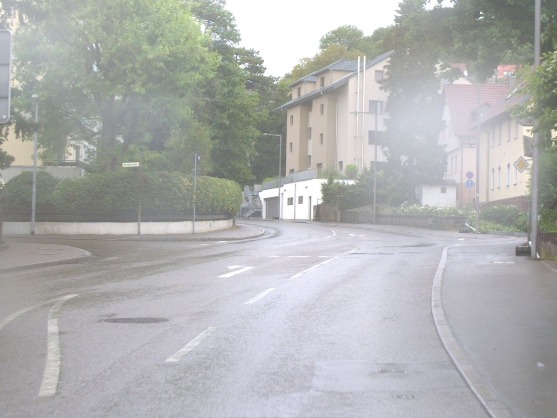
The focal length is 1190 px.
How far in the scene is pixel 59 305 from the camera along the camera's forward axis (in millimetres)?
16632

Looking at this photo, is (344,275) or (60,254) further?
(60,254)

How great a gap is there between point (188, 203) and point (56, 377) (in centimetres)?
3650

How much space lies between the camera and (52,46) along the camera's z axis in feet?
148

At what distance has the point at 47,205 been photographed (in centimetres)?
4451

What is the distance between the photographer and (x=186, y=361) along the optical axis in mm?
10932

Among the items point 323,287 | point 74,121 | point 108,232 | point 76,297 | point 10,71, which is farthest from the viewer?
point 74,121

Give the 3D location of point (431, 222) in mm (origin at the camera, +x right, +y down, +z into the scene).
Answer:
(9764, 823, 76102)

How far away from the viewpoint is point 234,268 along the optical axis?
25377 millimetres

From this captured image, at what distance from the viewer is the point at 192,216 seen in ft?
155

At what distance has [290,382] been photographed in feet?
31.7

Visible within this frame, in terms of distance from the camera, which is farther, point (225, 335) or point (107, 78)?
point (107, 78)

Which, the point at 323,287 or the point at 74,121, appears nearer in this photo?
the point at 323,287

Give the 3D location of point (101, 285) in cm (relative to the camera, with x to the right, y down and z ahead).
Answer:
(-301, 128, 2026)

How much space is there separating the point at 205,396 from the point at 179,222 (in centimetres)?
3701

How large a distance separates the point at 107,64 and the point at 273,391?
133ft

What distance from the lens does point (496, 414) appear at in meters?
8.22

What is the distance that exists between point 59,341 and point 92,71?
3424 cm

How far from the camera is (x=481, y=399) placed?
29.2ft

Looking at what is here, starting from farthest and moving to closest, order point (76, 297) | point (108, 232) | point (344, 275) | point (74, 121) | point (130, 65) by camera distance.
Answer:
point (130, 65) → point (74, 121) → point (108, 232) → point (344, 275) → point (76, 297)

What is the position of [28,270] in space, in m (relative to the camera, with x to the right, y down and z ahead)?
(-5.09, 1.24, 24.25)

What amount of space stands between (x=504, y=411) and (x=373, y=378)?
81.8 inches

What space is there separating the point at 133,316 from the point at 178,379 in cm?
526
